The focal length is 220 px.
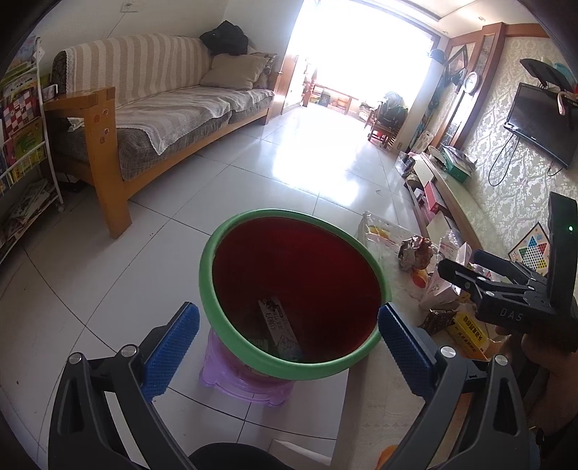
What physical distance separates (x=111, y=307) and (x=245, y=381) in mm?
537

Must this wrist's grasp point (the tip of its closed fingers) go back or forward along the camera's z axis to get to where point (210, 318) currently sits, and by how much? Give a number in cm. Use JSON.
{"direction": "forward", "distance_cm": 7.1}

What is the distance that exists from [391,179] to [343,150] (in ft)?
1.929

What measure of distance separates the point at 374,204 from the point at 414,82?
2533 mm

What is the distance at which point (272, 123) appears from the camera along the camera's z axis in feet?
7.093

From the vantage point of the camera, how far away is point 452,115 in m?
1.632

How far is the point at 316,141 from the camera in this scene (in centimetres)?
210.0

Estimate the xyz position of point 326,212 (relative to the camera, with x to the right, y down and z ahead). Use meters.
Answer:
(0.204, -0.175, 1.229)

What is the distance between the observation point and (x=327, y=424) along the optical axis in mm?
496

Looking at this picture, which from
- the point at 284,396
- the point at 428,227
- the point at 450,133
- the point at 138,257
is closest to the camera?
the point at 284,396

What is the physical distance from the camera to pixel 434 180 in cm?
137.8

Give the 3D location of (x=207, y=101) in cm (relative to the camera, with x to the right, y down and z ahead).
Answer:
(-46.0, -79.5, 100.2)

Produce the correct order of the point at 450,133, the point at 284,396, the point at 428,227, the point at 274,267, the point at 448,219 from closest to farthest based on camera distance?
the point at 274,267 → the point at 284,396 → the point at 448,219 → the point at 428,227 → the point at 450,133

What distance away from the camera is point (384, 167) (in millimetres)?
2189

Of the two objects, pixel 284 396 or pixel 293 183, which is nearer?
pixel 284 396

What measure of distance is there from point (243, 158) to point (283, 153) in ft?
1.209

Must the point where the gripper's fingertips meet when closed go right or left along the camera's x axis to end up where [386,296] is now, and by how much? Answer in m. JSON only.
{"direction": "right", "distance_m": 0.126}

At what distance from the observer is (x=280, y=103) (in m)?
2.292

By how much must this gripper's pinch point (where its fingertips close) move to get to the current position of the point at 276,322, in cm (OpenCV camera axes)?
(-2.6, 12.2, 29.3)

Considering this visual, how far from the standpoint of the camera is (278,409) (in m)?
0.508

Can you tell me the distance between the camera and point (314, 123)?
2.618 metres

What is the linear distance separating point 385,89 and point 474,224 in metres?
2.944

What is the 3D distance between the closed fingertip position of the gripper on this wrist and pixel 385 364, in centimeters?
20.3

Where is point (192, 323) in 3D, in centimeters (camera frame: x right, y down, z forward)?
(-4.9, 4.0, 10.0)

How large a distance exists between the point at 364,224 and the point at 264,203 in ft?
2.477

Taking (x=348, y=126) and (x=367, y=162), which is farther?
(x=348, y=126)

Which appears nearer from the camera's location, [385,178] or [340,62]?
[385,178]
